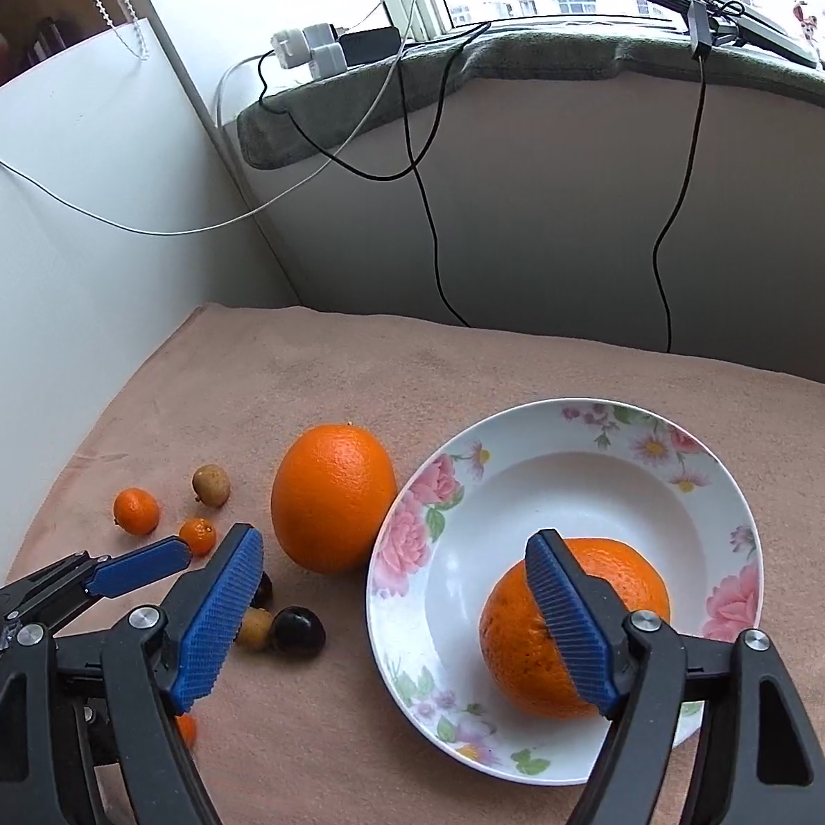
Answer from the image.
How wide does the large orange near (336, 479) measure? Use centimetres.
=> The large orange near (336, 479): about 5.6 centimetres.
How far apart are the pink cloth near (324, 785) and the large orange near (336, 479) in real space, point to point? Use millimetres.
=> Roughly 156 millimetres in a straight line.
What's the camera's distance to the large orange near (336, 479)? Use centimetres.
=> It's about 19.0 centimetres away.
